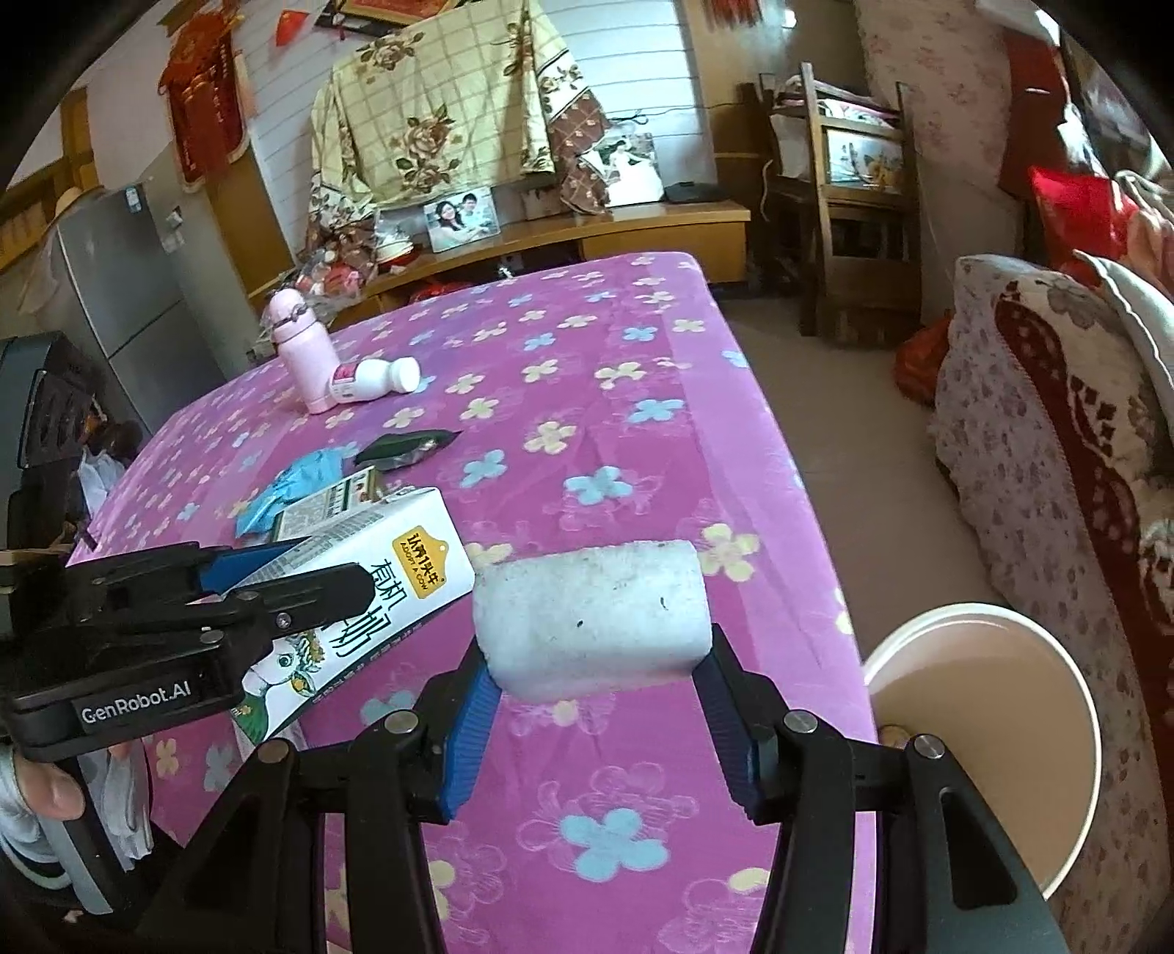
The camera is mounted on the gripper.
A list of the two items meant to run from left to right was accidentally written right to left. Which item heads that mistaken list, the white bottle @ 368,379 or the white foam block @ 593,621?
the white foam block
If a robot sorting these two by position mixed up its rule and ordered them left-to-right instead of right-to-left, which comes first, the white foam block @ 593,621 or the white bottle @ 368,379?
the white bottle
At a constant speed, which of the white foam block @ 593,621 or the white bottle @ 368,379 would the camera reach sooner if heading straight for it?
the white foam block
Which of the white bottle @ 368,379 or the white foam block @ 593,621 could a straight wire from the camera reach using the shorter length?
the white foam block
